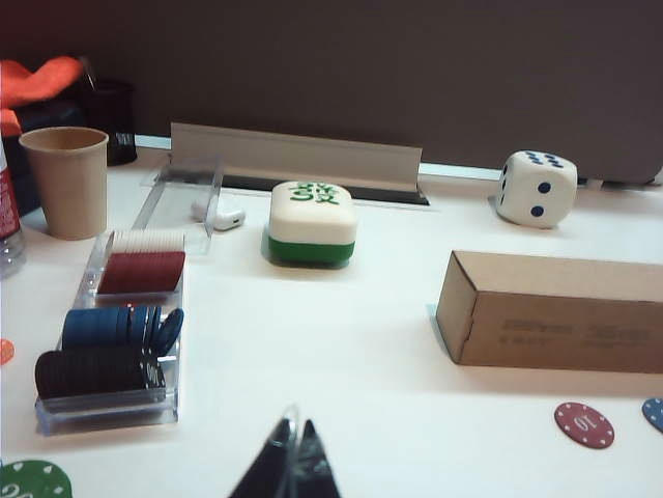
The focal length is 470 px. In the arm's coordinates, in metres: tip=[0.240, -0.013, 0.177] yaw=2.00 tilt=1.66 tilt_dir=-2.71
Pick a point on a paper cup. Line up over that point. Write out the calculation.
Paper cup: pixel (64, 182)
Where the gripper would land: below the picture
Error right in the picture ≈ -0.242 m
Error up in the picture ≈ 0.347 m
Picture right, in the arm's axes = (cos(yaw), sin(yaw)) = (cos(2.00), sin(2.00)) = (-0.416, 0.909)
Picture up, in the arm's axes = (-sin(yaw), cos(yaw)) = (-0.909, -0.416)
Move = error right × picture right + error up × picture up = -0.242 × (-0.416, 0.909) + 0.347 × (-0.909, -0.416) = (-0.215, -0.364) m
New position = tip + move = (0.240, -0.013) + (-0.215, -0.364) = (0.025, -0.377) m
Distance to move = √((-0.215)² + (-0.364)²) = 0.423 m
Lined up already (within 0.02 m)? 0.423 ≥ 0.02, so no
